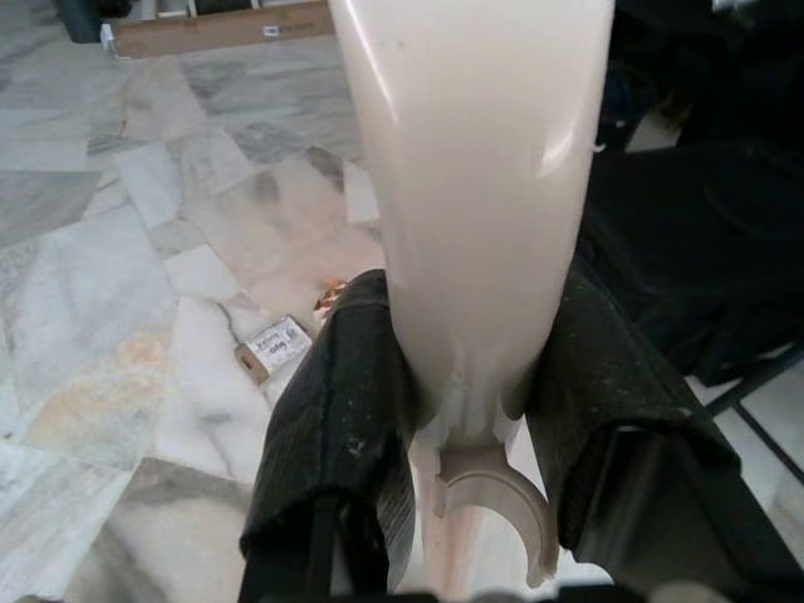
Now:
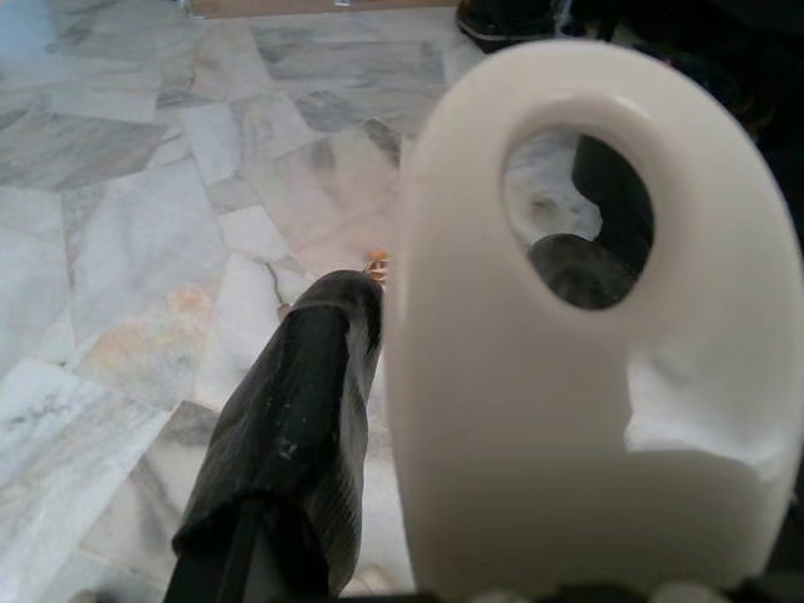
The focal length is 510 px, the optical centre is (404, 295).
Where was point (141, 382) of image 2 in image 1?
[97, 444]
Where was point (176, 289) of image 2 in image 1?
[126, 341]
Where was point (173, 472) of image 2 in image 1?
[140, 535]
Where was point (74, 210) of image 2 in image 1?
[8, 270]
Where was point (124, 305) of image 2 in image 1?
[72, 365]
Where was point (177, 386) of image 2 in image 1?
[136, 443]
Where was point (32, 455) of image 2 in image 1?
out of view
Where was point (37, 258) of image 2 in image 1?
out of view
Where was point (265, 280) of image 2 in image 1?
[219, 321]
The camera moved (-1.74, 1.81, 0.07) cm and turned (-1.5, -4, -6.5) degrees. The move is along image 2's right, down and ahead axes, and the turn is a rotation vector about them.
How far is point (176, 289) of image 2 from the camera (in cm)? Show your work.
Same point in image 1: (126, 341)
Lens distortion: small
Corrected for the turn = (126, 341) rotated by (1.5, 4, 6.5) degrees = (168, 298)
Shift in y = 298 − 289 = 9 px, too small to triangulate
Depth ≈ 100.7 cm
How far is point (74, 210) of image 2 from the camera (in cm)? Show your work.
Same point in image 1: (8, 270)
Lens distortion: small
Corrected for the turn = (8, 270) rotated by (1.5, 4, 6.5) degrees = (67, 217)
Shift in x = 67 − 74 = -7 px, too small to triangulate
Depth ≈ 114.2 cm
